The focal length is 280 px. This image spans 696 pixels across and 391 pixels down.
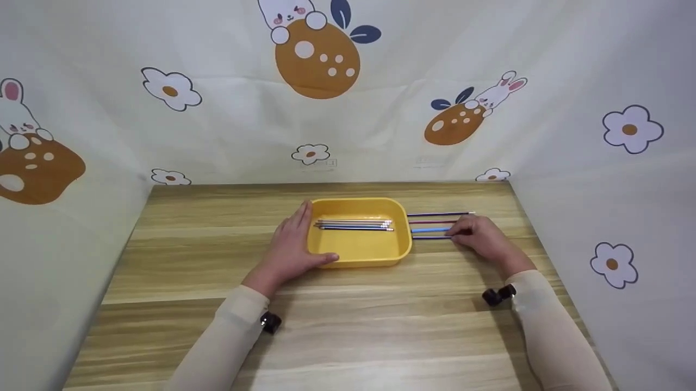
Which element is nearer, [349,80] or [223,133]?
[349,80]

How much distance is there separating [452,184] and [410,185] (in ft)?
0.42

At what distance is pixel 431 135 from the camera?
2.070ft

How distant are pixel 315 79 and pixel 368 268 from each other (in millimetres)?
410

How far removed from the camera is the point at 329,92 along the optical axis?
0.48 meters

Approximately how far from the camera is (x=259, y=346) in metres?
0.54

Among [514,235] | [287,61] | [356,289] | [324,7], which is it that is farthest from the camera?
[514,235]

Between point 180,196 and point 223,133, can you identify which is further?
point 180,196

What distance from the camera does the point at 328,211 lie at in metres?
0.72

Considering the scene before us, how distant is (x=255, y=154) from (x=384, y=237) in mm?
364

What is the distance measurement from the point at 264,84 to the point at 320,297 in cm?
43.1

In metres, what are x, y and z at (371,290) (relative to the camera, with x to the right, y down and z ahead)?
(0.041, 0.212, 0.622)

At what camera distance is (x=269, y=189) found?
30.83 inches

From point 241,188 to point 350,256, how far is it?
1.187 feet

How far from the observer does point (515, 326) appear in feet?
1.90

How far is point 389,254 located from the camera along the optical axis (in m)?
0.67

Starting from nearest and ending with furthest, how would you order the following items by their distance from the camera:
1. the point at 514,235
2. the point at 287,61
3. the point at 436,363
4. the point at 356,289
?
the point at 287,61 → the point at 436,363 → the point at 356,289 → the point at 514,235

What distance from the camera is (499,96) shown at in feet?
1.85

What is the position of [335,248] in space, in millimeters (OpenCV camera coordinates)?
(-41, 129, 672)

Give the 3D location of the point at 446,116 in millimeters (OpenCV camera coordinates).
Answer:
(197, -160, 594)

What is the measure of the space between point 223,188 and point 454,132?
1.999ft

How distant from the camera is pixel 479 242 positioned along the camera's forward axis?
63.2cm
